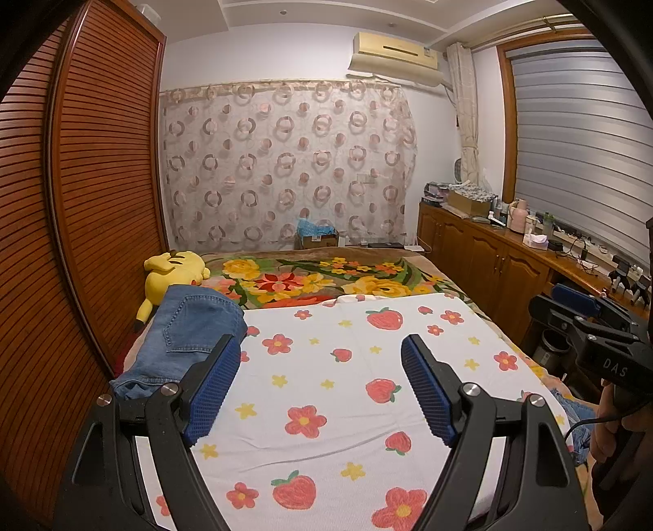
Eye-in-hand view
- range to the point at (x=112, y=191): 65.3 cm
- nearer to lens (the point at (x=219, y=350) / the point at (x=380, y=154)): the point at (x=219, y=350)
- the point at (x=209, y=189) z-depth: 184.2 cm
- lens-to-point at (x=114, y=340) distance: 64.5 cm
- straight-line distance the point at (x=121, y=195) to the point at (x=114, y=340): 53.8 cm
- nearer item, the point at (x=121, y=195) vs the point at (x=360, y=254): the point at (x=121, y=195)
